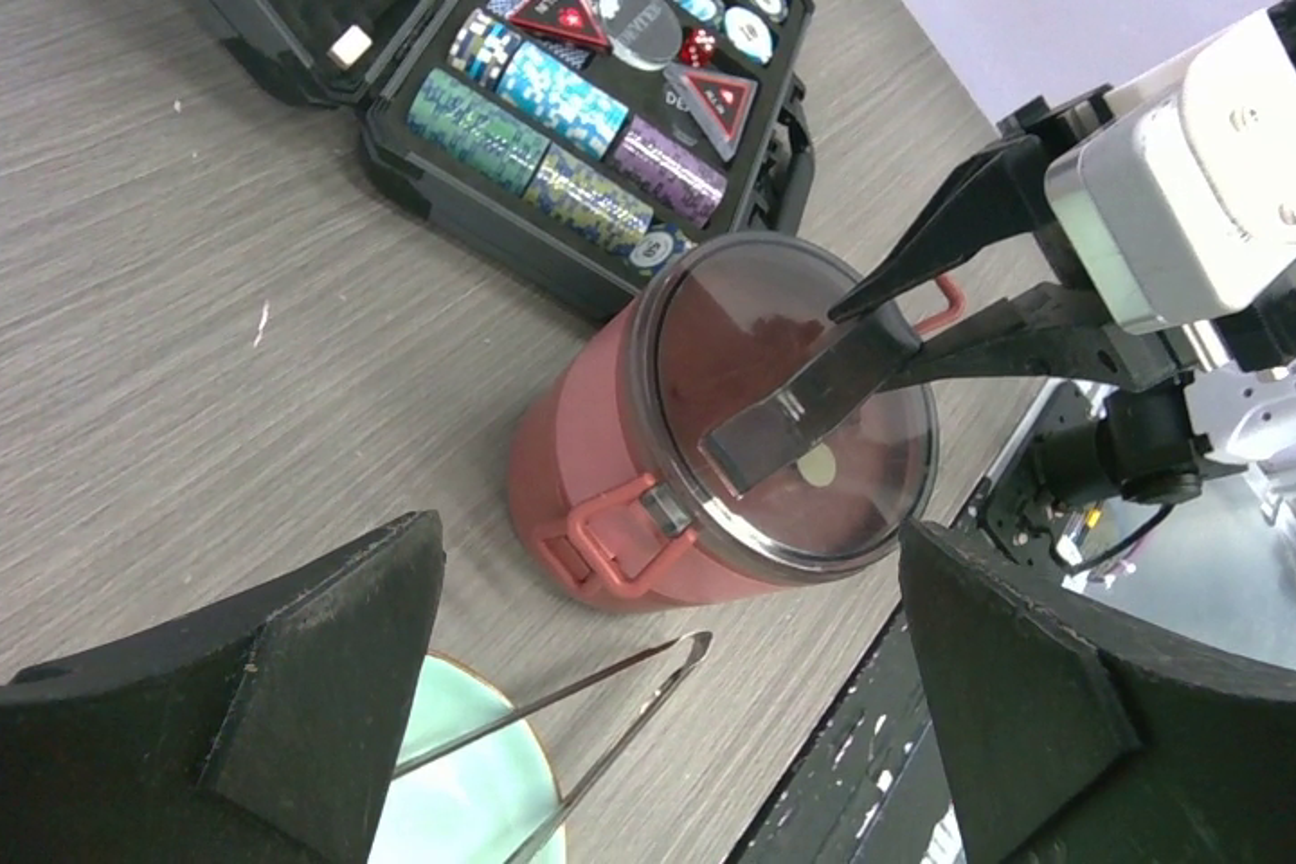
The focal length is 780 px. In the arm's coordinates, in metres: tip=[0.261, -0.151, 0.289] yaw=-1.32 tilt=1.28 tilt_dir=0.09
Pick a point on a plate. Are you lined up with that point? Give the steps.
Plate: at (472, 801)
Where the gripper would land if it went straight down: (416, 654)
Error right in the image ≈ 0.029 m
Error up in the image ≈ -0.066 m
Image right, in the arm's axes = (cos(yaw), sin(yaw)) = (cos(-1.32), sin(-1.32)) = (0.248, -0.969)
Image up, in the arm's axes = (-sin(yaw), cos(yaw)) = (0.969, 0.248)
Move = error right × image right + error up × image up = 0.029 × (0.248, -0.969) + (-0.066) × (0.969, 0.248) = (-0.057, -0.044) m
Target = tip + move = (0.261, -0.151) + (-0.057, -0.044) = (0.204, -0.195) m
Length of the move = √((-0.057)² + (-0.044)²) = 0.072 m
Lined up (within 0.02 m)? 0.072 ≥ 0.02, so no
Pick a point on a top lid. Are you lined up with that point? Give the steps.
Top lid: at (731, 324)
Where the gripper would land if it went straight down: (416, 654)
Error right in the image ≈ 0.075 m
Error up in the image ≈ 0.111 m
Image right, in the arm's axes = (cos(yaw), sin(yaw)) = (cos(-1.32), sin(-1.32)) = (0.248, -0.969)
Image up, in the arm's axes = (-sin(yaw), cos(yaw)) = (0.969, 0.248)
Move = error right × image right + error up × image up = 0.075 × (0.248, -0.969) + 0.111 × (0.969, 0.248) = (0.126, -0.045) m
Target = tip + move = (0.261, -0.151) + (0.126, -0.045) = (0.387, -0.196) m
Length of the move = √(0.126² + (-0.045)²) = 0.134 m
Lined up (within 0.02 m)? 0.134 ≥ 0.02, so no
